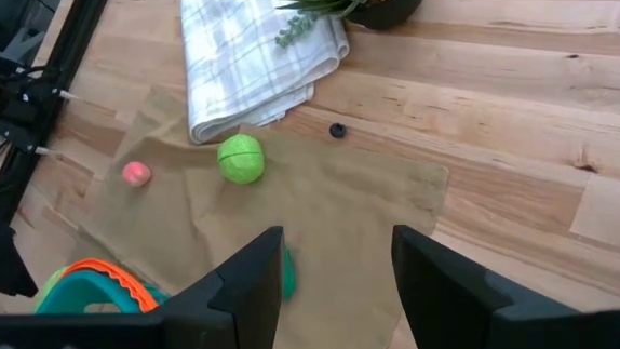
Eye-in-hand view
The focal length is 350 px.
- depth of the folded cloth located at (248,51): 40 cm
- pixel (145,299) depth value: 31 cm
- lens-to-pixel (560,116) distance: 27 cm
